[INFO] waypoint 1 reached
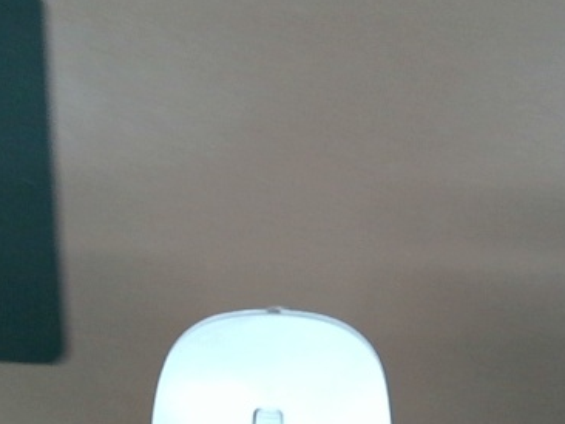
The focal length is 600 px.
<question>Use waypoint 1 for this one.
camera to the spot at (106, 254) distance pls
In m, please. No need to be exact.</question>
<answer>0.34 metres.</answer>
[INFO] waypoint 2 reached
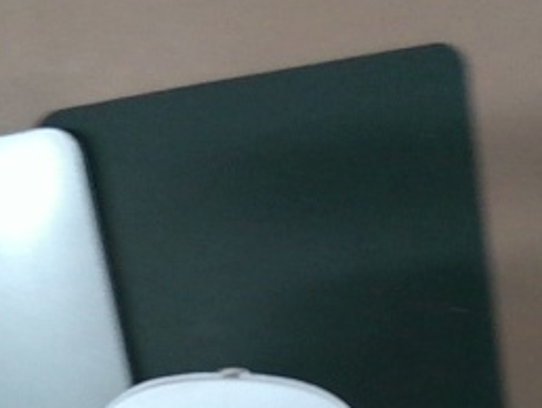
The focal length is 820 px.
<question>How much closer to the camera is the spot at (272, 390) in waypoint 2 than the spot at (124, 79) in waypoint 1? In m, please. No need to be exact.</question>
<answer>0.20 metres.</answer>
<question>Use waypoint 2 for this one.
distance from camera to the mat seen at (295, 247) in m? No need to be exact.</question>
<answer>0.31 metres.</answer>
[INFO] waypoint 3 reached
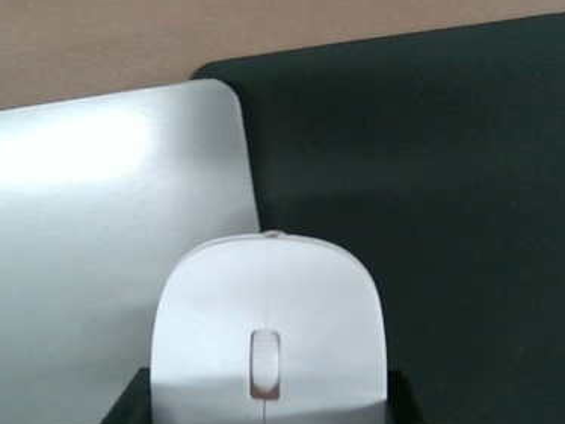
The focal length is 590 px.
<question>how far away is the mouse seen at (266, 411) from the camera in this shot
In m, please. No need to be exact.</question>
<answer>0.14 metres.</answer>
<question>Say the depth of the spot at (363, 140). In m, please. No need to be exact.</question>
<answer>0.22 metres.</answer>
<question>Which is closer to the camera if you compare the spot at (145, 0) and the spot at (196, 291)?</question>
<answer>The spot at (196, 291).</answer>
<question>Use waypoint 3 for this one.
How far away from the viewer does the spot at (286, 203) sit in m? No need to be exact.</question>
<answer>0.22 metres.</answer>
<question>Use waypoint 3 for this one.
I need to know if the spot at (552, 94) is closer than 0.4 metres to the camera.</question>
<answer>Yep.</answer>
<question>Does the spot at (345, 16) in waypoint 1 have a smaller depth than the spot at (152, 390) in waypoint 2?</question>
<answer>Nope.</answer>
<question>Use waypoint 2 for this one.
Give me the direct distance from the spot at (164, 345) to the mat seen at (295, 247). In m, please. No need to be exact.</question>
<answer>0.06 metres.</answer>
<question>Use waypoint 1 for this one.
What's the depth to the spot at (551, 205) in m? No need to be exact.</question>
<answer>0.31 metres.</answer>
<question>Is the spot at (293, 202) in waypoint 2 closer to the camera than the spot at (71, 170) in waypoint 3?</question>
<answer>Nope.</answer>
